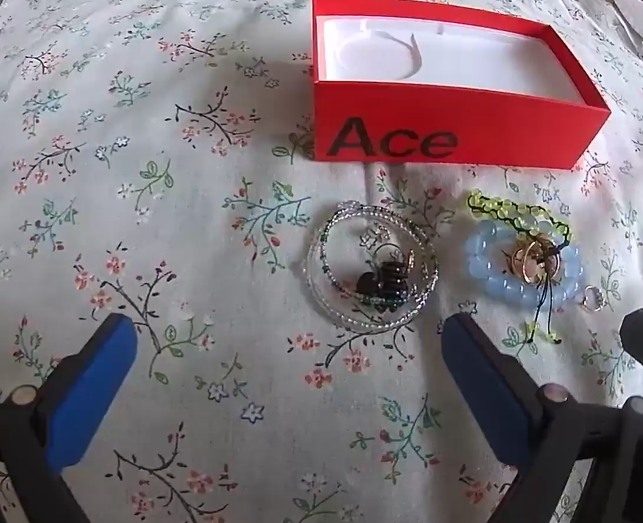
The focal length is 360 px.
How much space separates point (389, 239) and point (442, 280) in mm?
35

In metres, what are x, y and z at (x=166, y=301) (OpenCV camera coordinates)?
(-0.073, 0.020, 0.161)

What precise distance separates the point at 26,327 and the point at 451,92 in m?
0.243

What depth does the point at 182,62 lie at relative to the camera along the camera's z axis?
0.736 feet

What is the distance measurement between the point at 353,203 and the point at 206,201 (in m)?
0.078

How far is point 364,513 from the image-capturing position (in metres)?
0.124

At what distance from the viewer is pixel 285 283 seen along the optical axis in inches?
6.70

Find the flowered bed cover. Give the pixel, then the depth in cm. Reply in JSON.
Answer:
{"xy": [184, 139], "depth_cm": 19.0}

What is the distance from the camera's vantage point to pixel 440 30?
0.635ft

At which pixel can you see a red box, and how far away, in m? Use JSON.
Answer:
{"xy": [449, 133], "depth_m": 0.173}

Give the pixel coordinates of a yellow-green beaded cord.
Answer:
(514,213)

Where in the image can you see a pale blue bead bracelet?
[496, 280]

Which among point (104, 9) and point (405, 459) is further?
point (104, 9)

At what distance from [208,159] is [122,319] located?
0.121 metres

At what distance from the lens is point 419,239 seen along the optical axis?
0.603 feet

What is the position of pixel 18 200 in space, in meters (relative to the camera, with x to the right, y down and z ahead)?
(-0.192, -0.033, 0.169)

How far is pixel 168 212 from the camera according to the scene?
18.0 cm

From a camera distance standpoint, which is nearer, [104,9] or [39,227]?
[39,227]

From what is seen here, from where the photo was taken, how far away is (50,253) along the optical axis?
0.160 meters

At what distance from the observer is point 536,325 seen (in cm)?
15.9

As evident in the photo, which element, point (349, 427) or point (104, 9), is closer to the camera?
point (349, 427)
